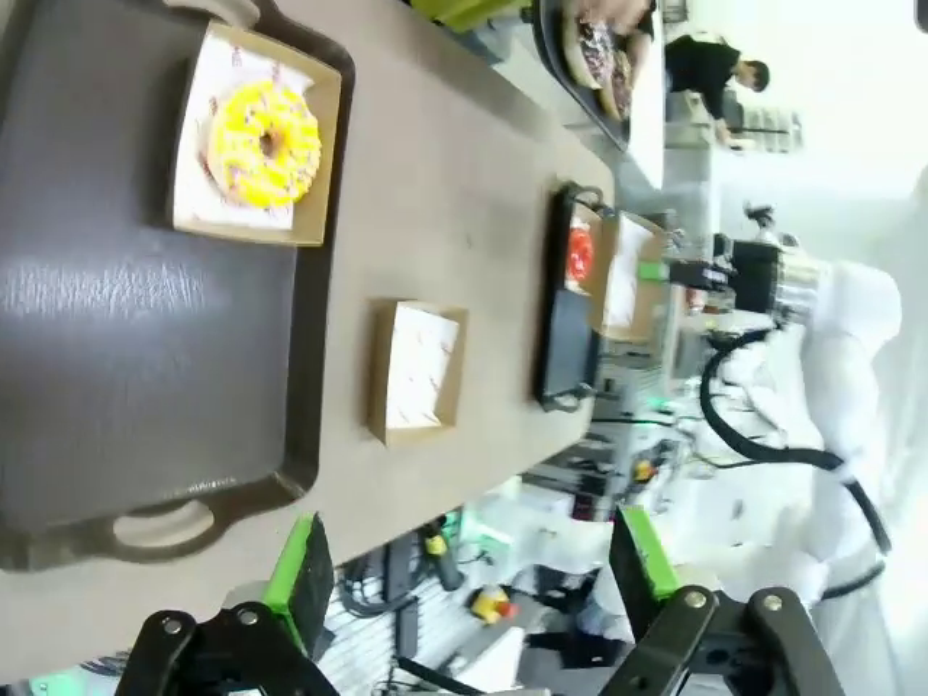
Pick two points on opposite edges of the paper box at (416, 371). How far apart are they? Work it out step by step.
True size ≈ 15.3 cm
Endpoints: (411, 441), (423, 301)
Apparent size = √((423 - 411)² + (441 - 301)²) = 141 px
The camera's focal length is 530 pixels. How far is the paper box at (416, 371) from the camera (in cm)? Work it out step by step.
Distance = focal length × true size / apparent size = 530 × 15.3 / 141 = 57.5 cm
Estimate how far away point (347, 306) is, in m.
0.477
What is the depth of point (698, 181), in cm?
349.5
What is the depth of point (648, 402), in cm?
252.4
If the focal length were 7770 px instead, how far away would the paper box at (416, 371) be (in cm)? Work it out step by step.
Distance = focal length × true size / apparent size = 7770 × 15.3 / 141 = 843.1 cm
